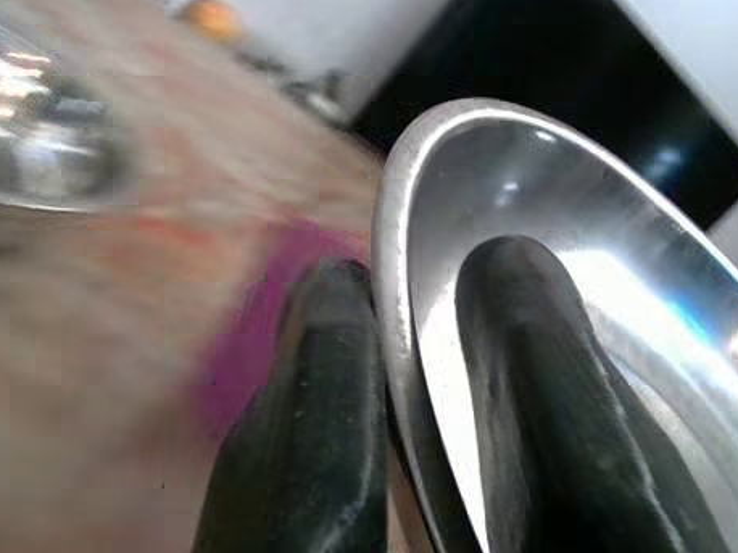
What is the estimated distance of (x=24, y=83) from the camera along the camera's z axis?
293 mm

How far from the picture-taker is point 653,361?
0.673ft

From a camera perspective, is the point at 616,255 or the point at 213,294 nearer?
the point at 616,255

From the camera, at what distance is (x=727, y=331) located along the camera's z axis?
0.690 ft

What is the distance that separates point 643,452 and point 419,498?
0.080 ft

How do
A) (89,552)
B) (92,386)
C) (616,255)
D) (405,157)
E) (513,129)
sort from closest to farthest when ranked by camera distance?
1. (405,157)
2. (513,129)
3. (89,552)
4. (616,255)
5. (92,386)

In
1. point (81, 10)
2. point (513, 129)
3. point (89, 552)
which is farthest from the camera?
point (81, 10)

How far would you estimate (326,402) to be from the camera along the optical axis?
64mm

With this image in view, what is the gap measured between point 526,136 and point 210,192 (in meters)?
0.302

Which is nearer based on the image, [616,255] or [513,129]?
[513,129]

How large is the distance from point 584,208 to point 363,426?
5.90 inches

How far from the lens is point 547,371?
0.069 m

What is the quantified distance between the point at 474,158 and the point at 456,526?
0.329ft

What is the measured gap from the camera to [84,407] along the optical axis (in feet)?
0.723

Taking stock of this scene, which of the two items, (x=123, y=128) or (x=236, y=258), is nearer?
(x=123, y=128)

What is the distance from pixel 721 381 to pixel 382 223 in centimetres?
16.2

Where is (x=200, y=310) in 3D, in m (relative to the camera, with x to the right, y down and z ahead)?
(-0.080, 0.016, 0.311)

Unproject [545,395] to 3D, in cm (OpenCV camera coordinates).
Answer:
(1.8, 1.2, 6.6)

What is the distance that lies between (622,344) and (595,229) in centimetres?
3.7

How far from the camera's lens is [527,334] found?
0.075 meters

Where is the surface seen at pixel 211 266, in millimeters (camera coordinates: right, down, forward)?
(-84, -6, 350)

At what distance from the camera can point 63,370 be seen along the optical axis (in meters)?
0.227

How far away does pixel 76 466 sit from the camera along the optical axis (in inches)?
7.87
